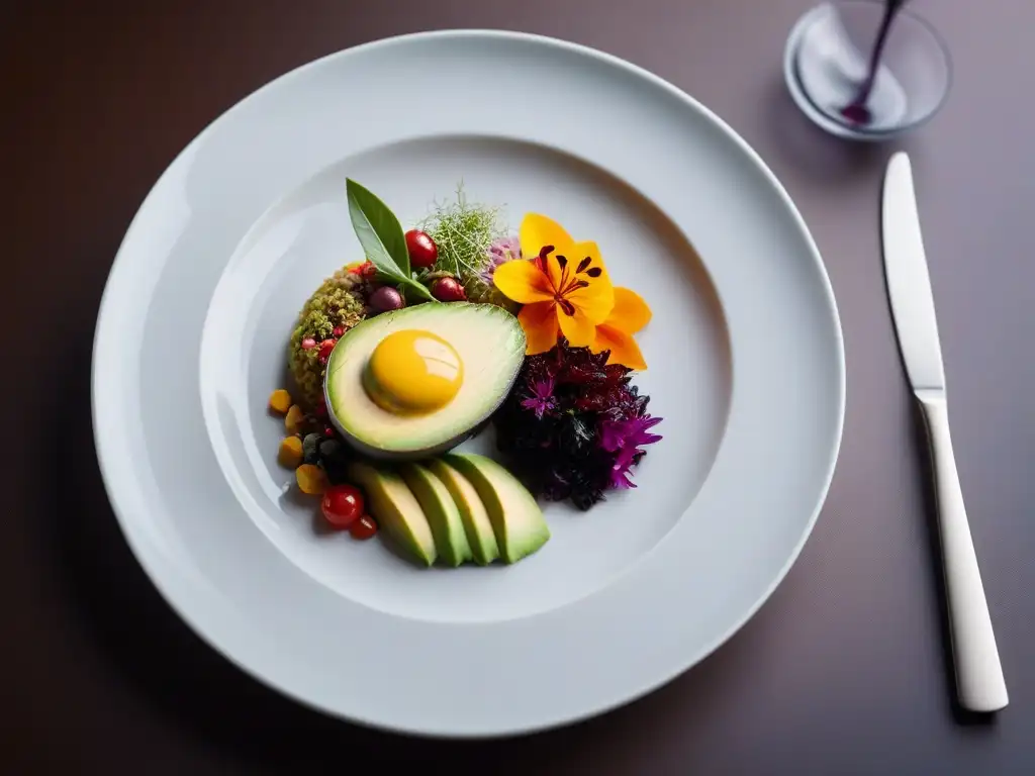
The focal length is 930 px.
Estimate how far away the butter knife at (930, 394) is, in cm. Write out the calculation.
Edges: (888, 171), (986, 715)
Real size across the view ≈ 20.7 cm
Size in the image = √((986 - 888)² + (715 - 171)²) = 553 px
Depth = focal length · real size / size in the image = 930 · 20.7 / 553 = 34.8 cm
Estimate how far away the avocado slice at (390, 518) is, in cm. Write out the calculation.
Edges: (370, 464), (428, 566)
Real size across the view ≈ 4.1 cm
Size in the image = √((428 - 370)² + (566 - 464)²) = 117 px
Depth = focal length · real size / size in the image = 930 · 4.1 / 117 = 32.6 cm
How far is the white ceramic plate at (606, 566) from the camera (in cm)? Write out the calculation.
Edges: (92, 382), (844, 382)
Real size across the view ≈ 27.4 cm
Size in the image = 844 - 92 = 752 px
Depth = focal length · real size / size in the image = 930 · 27.4 / 752 = 33.9 cm
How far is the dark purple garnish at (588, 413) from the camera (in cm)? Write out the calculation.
Edges: (608, 354), (535, 497)
Real size across the view ≈ 5.7 cm
Size in the image = √((608 - 535)² + (497 - 354)²) = 161 px
Depth = focal length · real size / size in the image = 930 · 5.7 / 161 = 32.9 cm
